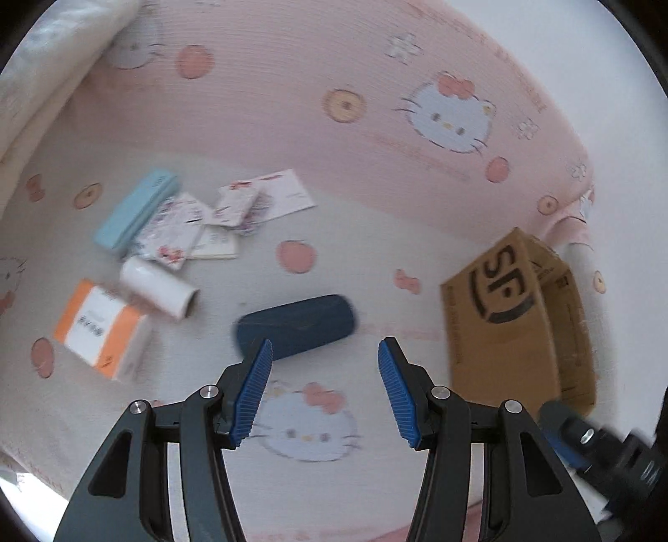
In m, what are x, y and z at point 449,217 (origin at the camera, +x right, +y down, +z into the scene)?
(0.271, -0.136, 0.520)

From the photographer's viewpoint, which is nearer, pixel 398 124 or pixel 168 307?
pixel 168 307

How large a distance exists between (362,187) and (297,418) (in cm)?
40.4

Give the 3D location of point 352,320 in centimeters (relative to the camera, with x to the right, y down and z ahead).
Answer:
(3.1, 5.6, 33.3)

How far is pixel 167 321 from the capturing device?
26.9 centimetres

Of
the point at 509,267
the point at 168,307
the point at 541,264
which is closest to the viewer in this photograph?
the point at 168,307

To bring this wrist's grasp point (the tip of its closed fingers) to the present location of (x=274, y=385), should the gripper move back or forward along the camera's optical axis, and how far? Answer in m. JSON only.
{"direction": "forward", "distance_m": 0.155}

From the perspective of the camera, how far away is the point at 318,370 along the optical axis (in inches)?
12.36

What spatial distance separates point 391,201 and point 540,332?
360mm

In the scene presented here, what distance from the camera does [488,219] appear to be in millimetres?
526

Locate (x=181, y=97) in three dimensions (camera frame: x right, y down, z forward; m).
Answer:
(-0.257, -0.316, 0.309)

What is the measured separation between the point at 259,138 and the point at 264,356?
41.1cm

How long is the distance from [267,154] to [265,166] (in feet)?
0.075

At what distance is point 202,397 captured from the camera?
0.070m

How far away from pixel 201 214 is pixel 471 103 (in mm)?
495

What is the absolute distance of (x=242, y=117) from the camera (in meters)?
0.359

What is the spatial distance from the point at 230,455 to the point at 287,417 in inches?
3.38

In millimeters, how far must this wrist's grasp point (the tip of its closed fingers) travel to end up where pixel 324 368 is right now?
205

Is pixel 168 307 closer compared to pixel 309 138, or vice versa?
pixel 168 307

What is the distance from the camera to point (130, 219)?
269mm

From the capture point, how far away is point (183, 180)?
358mm

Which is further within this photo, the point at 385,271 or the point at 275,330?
the point at 385,271

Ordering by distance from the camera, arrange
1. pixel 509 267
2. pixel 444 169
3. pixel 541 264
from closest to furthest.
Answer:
pixel 509 267 → pixel 541 264 → pixel 444 169

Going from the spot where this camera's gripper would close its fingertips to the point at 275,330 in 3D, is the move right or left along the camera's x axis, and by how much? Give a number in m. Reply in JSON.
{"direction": "left", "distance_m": 0.061}

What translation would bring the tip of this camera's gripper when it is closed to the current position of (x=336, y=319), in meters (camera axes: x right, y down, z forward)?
(0.010, 0.016, 0.189)

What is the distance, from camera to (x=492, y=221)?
0.530 m

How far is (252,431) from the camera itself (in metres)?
0.251
